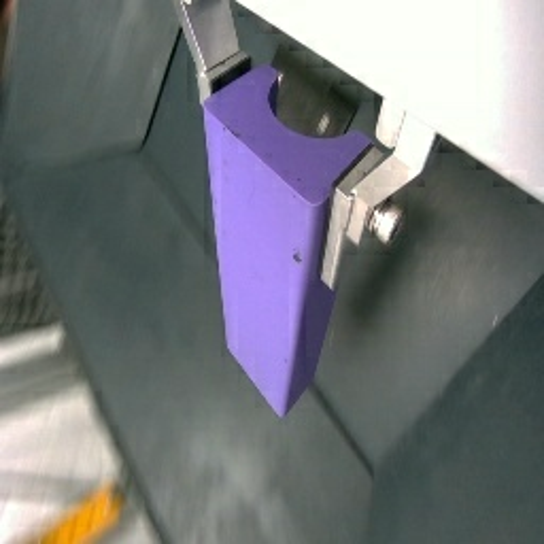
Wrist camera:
Measure how much further back the spot at pixel (60, 226) is relative to the spot at pixel (460, 209).
Answer: 0.192 m
Measure how much further back the spot at pixel (156, 79) is relative to the spot at pixel (190, 504).
Answer: 0.151 m
Please compute the straight-line distance between the spot at pixel (460, 209) and the spot at pixel (334, 394).
Answer: 0.201 m
In this image, is the spot at pixel (334, 394) over 0.29 m away from the camera? Answer yes or no.
Answer: Yes
how far between the spot at pixel (217, 515) and the spot at pixel (60, 226)
Answer: 0.391 m
